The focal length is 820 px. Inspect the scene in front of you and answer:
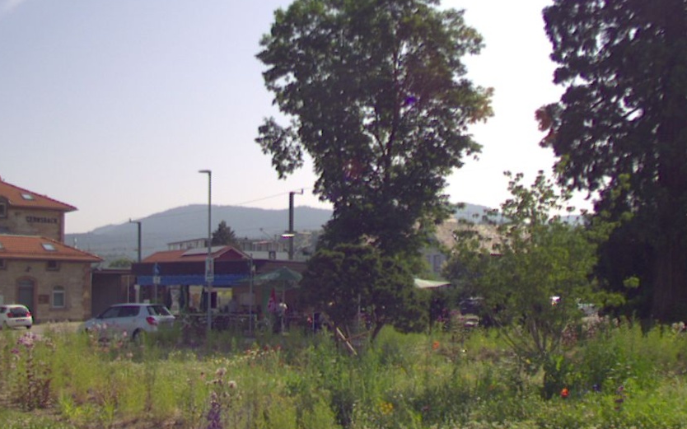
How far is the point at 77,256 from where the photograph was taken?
56.0 m

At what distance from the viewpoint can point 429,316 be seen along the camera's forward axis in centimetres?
1517

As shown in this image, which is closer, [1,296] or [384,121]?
[384,121]

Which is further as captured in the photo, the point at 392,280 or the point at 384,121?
the point at 384,121

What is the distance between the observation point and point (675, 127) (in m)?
38.2

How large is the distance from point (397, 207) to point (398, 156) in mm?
2884

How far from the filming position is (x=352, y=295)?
14.9 meters

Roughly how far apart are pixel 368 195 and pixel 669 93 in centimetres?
1441

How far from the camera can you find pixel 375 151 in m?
38.0

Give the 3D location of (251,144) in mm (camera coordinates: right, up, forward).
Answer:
(-4638, 3390, 41031)

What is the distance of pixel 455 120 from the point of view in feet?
113

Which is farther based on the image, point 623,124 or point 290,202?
point 290,202

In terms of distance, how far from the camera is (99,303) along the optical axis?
60.2 meters

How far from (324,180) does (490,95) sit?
907 centimetres

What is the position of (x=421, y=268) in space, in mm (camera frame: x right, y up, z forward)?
(4182, -2914, 45568)

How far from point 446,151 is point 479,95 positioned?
500 cm

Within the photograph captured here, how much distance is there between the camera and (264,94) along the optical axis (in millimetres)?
39136

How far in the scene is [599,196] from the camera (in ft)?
135

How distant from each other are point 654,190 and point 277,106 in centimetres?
1814

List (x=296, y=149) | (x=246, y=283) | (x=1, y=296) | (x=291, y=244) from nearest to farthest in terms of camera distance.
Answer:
(x=246, y=283), (x=296, y=149), (x=1, y=296), (x=291, y=244)

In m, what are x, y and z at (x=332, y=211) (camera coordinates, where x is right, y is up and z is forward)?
(-0.52, 0.12, 34.35)

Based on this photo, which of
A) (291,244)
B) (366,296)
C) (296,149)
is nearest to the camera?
(366,296)

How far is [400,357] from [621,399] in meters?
6.12
